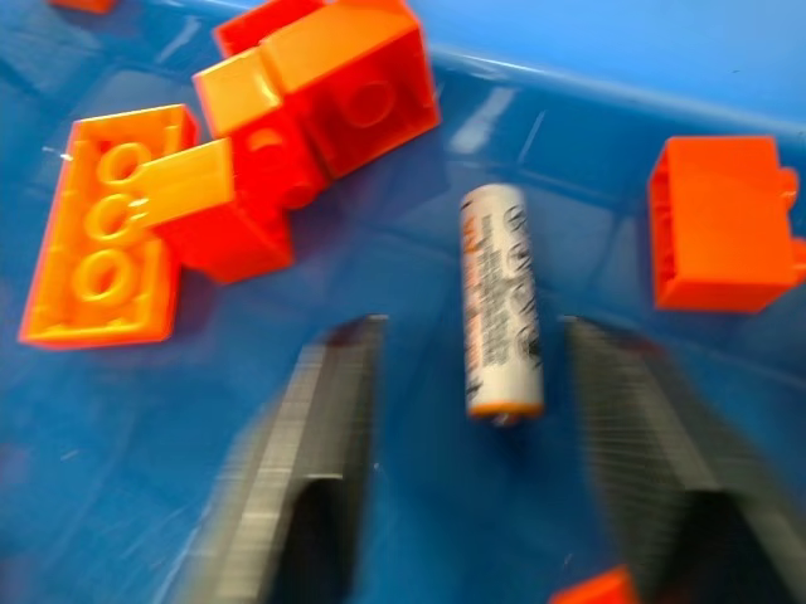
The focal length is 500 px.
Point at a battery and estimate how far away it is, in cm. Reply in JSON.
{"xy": [501, 334], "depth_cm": 10.0}
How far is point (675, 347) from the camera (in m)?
0.10
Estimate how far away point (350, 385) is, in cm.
7.2
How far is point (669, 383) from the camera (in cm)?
7.2
